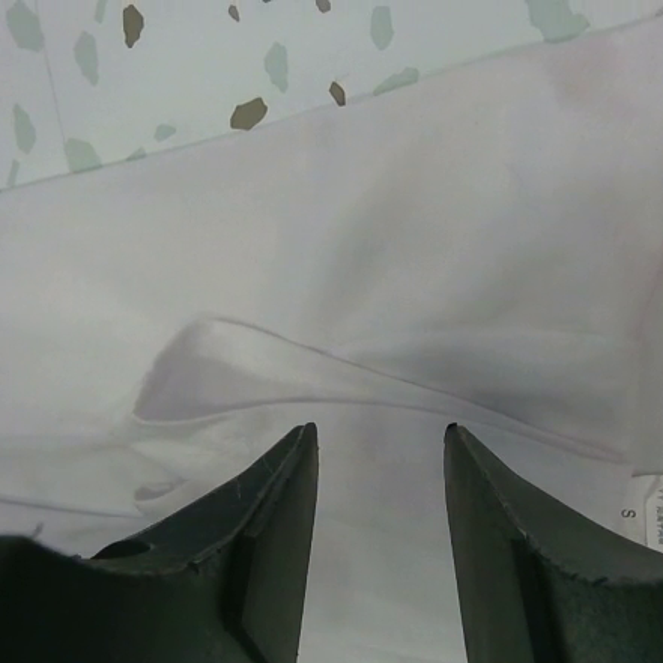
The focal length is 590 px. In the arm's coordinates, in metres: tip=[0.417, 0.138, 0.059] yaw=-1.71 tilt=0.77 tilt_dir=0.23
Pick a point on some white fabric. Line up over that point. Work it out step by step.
White fabric: pixel (534, 247)
Going straight down, the gripper lands at: (426, 403)
Offset right in the image ≈ 0.033 m
Offset up in the image ≈ 0.049 m
Image right, in the arm's axes = (cos(yaw), sin(yaw)) = (cos(-1.71), sin(-1.71)) = (-0.139, -0.990)
Image up, in the arm's axes = (-sin(yaw), cos(yaw)) = (0.990, -0.139)
Move = offset right * image right + offset up * image up = 0.033 * (-0.139, -0.990) + 0.049 * (0.990, -0.139) = (0.044, -0.039) m
Goal = tip + move = (0.417, 0.138) + (0.044, -0.039) = (0.461, 0.099) m
Length of the move = sqrt(0.044^2 + (-0.039)^2) = 0.059 m
Lined up before moving (within 0.02 m)? 0.059 >= 0.02, so no
